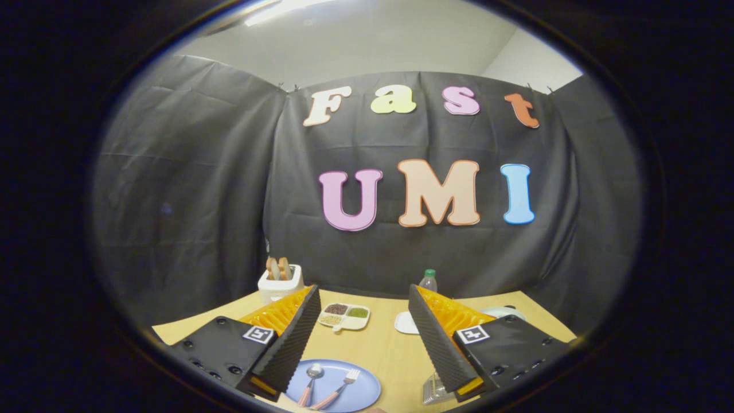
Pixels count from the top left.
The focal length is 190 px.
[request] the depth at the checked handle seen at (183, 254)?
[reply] I'd need a view that shows the checked handle, and this one doesn't.
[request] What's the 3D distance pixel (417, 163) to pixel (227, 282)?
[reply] 114.4 cm
